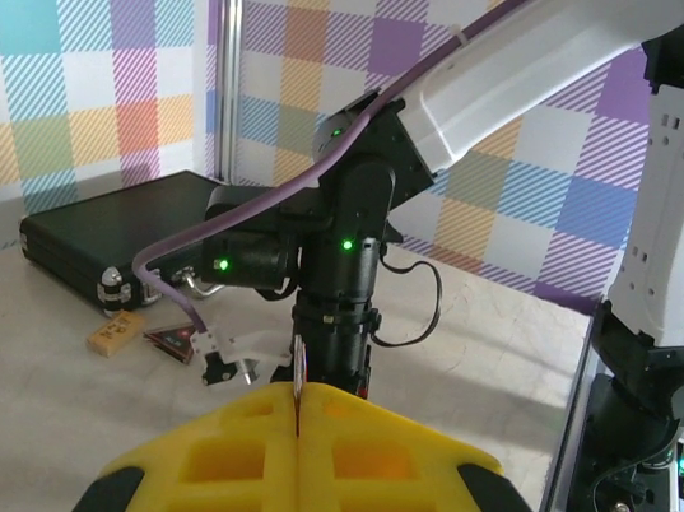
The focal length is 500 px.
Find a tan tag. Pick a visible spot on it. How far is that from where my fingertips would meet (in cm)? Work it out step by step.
Where the fingertips would meet: at (297, 412), depth ~ 9.3 cm
Tan tag: at (116, 333), depth ~ 53.9 cm
Ahead = object depth - fingertip depth = 53.9 - 9.3 = 44.6 cm
Right of the fingertips ~ -19.2 cm
Down from the fingertips ~ 8.3 cm
Straight-line distance = sqrt(ahead**2 + right**2 + down**2) = sqrt(44.6**2 + (-19.2)**2 + 8.3**2) = 49.3 cm
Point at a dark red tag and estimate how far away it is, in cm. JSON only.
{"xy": [170, 343], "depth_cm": 54.1}
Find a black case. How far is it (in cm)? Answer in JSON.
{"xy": [122, 228], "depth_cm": 64.2}
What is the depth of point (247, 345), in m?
0.38
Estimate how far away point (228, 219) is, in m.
0.31
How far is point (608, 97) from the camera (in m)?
0.66
